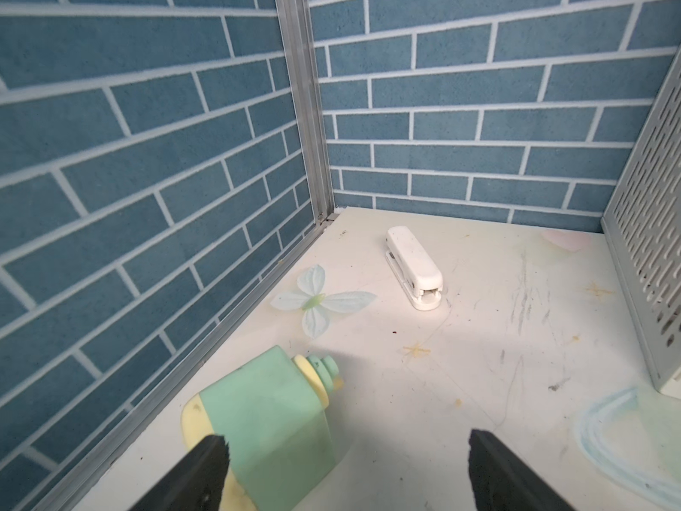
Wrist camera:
Query: distance from camera to the file rack at (656, 221)? Report lengths in centimeters. Tell me briefly.
Result: Close to 25 centimeters.
Query: Which is closer to the camera if you compare pixel (435, 360) and pixel (121, 343)? Tell me briefly.
Result: Going with pixel (435, 360).
Query: Need depth of pixel (360, 104) from the camera. Report lengths in centimeters. Tell me briefly.
Result: Roughly 46 centimeters from the viewpoint.
Query: how far apart the file rack at (656, 221) and pixel (244, 179)
Report lengths in centimeters. Tell me briefly.
Result: Around 45 centimeters.
Query: How big is the depth gap between pixel (244, 179) and pixel (523, 282)? Report lengths in centimeters. Tell me briefly.
Result: Roughly 9 centimeters.
Query: am i right that pixel (234, 352) is further from camera than pixel (379, 189)
Return a boolean.
Result: false
Query: Quick check: how far is pixel (234, 352) from pixel (360, 104)? Report lengths in centimeters. Answer in a sentence.
Result: I'd say 38 centimeters.
